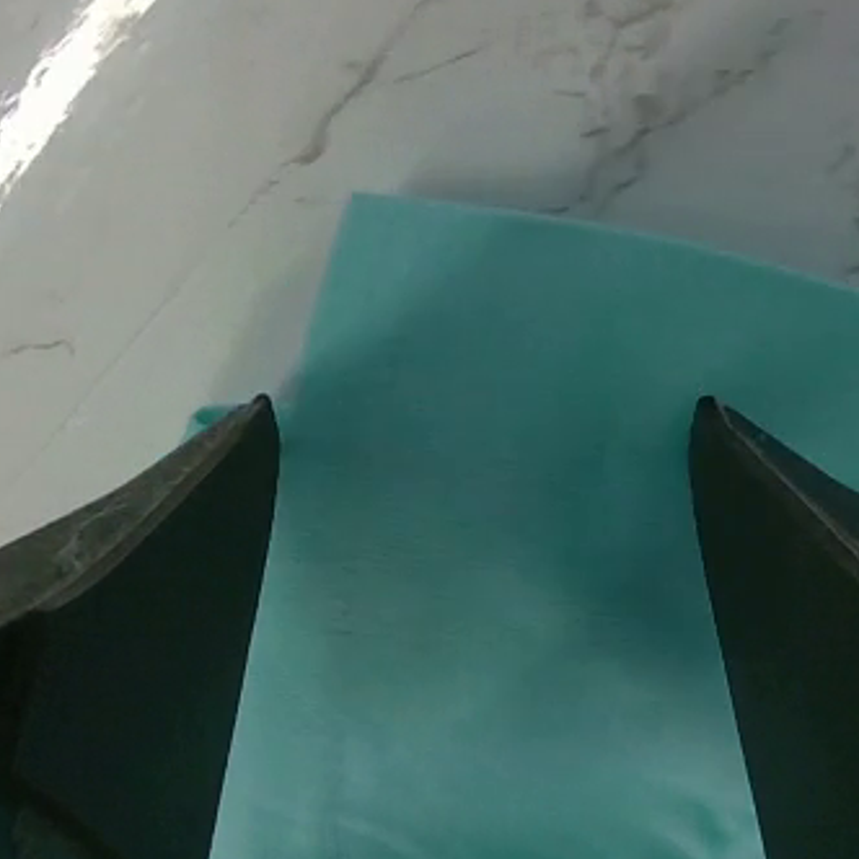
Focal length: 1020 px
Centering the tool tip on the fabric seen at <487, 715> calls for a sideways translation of 0.1 cm right.
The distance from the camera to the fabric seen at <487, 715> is 17.1 cm.
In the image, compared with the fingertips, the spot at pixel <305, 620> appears lower.
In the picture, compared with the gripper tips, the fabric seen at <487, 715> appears lower.
